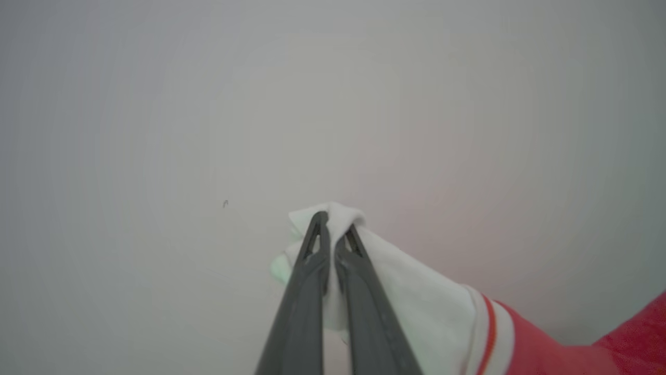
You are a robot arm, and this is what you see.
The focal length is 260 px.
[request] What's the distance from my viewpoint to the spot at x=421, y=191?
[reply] 259 mm from the camera.
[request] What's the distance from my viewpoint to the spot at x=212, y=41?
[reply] 273 mm from the camera.
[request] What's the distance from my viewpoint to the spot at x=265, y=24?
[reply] 276 mm from the camera.
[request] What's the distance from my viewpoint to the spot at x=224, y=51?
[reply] 273 mm from the camera.
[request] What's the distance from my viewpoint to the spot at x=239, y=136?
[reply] 255 mm from the camera.
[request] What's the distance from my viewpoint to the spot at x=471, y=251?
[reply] 274 mm from the camera.
